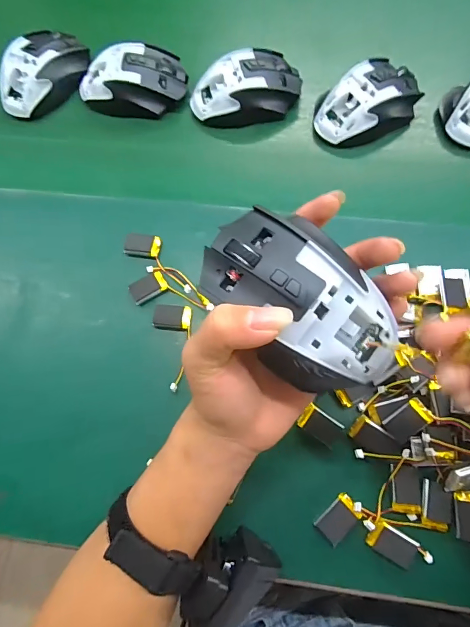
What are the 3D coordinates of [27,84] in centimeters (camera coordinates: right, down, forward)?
(-22.3, -24.6, 42.2)

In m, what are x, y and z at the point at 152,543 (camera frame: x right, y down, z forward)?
(-0.049, 0.136, 0.234)

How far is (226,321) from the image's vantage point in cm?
18.0

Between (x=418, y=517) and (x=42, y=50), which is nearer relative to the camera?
(x=418, y=517)

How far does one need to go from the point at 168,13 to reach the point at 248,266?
63.7cm

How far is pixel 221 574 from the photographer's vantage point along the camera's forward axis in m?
0.238

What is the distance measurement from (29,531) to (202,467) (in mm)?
168

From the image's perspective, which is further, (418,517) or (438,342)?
(418,517)

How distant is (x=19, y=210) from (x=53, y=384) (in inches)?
7.25

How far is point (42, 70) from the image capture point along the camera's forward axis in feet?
1.379

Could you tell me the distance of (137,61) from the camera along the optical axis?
0.406m

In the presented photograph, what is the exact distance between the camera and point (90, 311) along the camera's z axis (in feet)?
1.170

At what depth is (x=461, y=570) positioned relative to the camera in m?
0.274

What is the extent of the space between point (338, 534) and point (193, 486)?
11.9 centimetres

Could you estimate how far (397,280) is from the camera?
0.210m

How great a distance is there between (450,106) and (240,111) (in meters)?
0.216

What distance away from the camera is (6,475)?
1.050ft

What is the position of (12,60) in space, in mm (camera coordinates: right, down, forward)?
(-238, -271, 420)

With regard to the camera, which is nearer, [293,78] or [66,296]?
[66,296]

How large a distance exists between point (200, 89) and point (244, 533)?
0.417 m

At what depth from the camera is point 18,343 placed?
0.350 m

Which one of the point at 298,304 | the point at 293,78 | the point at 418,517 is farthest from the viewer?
the point at 293,78

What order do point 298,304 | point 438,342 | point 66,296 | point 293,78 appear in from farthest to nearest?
point 293,78, point 66,296, point 298,304, point 438,342
